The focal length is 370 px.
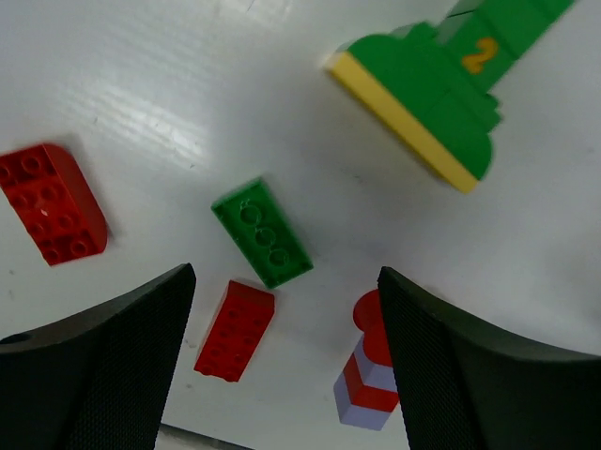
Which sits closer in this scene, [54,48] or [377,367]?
[54,48]

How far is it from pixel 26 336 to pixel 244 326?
0.519ft

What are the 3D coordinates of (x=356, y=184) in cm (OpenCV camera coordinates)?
(3.3, -2.5, 21.4)

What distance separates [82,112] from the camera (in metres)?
0.187

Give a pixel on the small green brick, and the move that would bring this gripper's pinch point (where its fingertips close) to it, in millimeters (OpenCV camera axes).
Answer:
(261, 232), offset (-16, -15, 62)

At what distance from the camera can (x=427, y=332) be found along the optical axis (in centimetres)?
9.2

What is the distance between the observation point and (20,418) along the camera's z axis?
0.202ft

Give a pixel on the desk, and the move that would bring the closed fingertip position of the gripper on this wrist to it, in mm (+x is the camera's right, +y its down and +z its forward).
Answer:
(141, 94), offset (-74, -85, 36)

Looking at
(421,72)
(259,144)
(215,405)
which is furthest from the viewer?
(215,405)

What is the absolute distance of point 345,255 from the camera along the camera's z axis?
23.3 centimetres

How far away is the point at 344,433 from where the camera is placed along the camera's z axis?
30.2 centimetres

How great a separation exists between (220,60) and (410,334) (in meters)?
0.154

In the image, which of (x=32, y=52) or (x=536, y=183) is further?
(x=536, y=183)

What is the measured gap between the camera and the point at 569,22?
0.186 meters

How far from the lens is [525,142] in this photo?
0.691 feet

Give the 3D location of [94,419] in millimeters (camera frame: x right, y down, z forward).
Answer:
(-45, 42, 79)

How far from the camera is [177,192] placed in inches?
8.18

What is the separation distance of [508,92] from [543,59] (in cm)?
2.2

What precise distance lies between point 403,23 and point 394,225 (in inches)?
4.34
